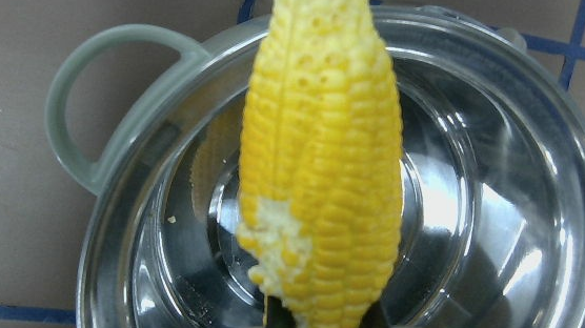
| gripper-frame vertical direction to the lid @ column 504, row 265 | down |
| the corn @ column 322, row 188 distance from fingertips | 2.3 inches |
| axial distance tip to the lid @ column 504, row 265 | 4.4 inches |
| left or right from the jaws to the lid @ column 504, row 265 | right |
